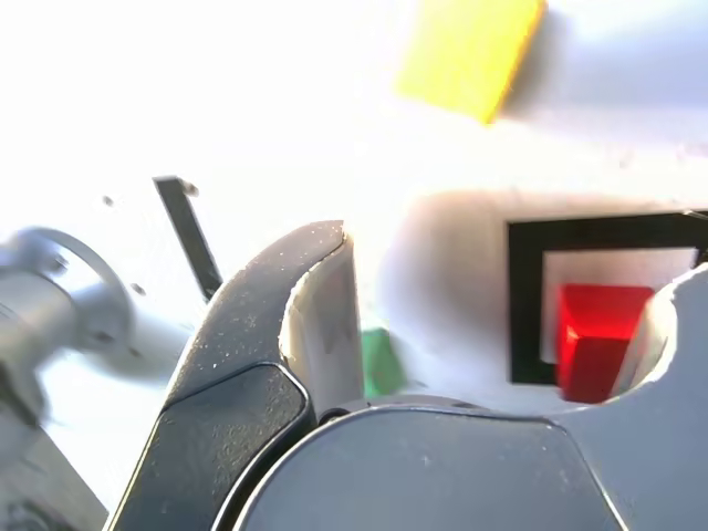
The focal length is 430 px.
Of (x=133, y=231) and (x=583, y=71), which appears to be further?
(x=133, y=231)

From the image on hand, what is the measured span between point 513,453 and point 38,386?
325mm

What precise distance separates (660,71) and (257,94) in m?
0.168

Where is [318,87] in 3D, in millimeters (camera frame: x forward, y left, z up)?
(197, 15, 82)

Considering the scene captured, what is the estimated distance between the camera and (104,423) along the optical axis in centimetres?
41.8

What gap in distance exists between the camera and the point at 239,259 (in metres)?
0.263

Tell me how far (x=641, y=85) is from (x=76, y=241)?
1.078ft

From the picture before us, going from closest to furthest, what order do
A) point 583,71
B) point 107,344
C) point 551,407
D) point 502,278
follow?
point 583,71 → point 502,278 → point 551,407 → point 107,344

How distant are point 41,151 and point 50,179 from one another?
19 mm

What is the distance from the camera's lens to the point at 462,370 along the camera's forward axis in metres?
0.260

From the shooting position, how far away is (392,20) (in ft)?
0.574

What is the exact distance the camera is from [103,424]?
1.379ft

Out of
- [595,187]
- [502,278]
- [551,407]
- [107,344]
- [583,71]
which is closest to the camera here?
[583,71]

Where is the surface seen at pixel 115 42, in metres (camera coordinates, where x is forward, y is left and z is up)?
(0.212, 0.117, 0.111)

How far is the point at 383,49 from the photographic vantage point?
0.181 m

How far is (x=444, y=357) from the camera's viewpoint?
260mm

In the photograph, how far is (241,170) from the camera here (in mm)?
230

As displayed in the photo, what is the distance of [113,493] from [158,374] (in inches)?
10.36

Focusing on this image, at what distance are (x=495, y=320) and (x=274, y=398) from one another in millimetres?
191

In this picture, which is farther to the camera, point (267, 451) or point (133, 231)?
point (133, 231)

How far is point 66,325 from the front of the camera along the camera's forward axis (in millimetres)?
291

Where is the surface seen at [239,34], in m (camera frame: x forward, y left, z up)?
(0.194, 0.050, 0.105)

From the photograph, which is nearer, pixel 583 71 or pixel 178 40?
pixel 583 71
